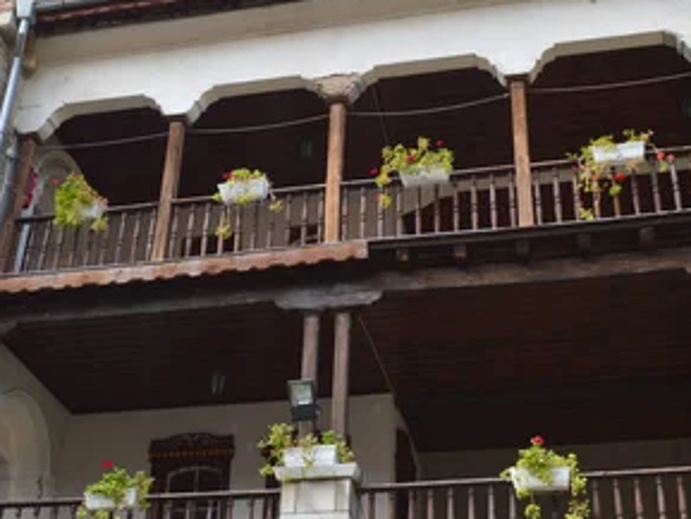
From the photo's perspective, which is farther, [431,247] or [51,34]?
[51,34]

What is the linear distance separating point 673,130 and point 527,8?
8.17ft

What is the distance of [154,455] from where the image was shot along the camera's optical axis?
13586 mm

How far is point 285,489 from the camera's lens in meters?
10.1

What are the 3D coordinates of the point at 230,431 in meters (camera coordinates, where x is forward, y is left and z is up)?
(13.48, 1.29, -1.93)

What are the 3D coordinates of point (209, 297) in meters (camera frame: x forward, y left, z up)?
(11.52, 1.31, -0.37)

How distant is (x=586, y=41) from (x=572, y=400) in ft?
12.8

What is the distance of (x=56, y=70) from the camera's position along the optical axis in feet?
44.4

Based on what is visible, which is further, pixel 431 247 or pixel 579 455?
pixel 579 455

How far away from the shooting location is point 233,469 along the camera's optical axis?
13286mm

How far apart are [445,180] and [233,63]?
119 inches

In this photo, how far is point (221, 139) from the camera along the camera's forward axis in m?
14.2

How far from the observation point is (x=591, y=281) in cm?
1080

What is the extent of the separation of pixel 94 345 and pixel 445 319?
12.1ft

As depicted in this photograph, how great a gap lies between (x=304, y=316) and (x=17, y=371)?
364 cm

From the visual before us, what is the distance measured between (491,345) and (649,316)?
1611 mm

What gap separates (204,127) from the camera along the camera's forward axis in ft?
46.0

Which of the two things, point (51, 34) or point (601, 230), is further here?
point (51, 34)

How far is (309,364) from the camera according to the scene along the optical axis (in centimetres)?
1085

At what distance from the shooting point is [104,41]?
13.4 metres

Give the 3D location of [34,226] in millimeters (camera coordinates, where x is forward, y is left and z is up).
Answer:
(12701, 3290, 355)
